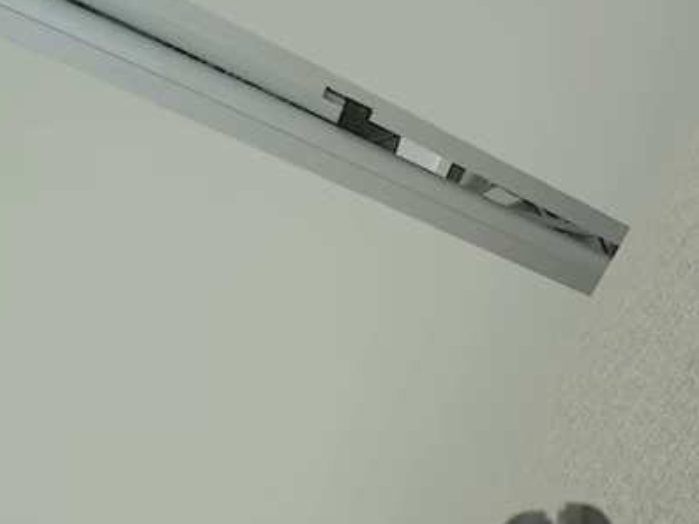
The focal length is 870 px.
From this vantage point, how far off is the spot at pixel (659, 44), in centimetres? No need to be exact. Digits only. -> 65
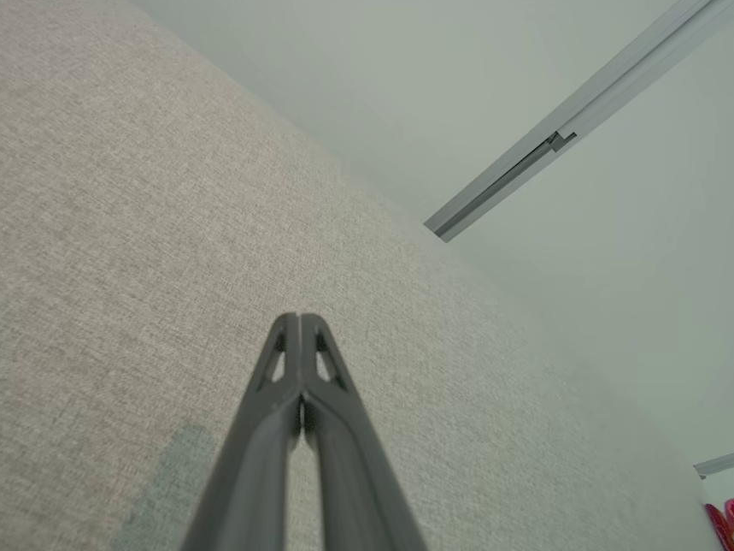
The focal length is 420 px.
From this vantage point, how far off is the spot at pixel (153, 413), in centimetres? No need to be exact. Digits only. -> 13
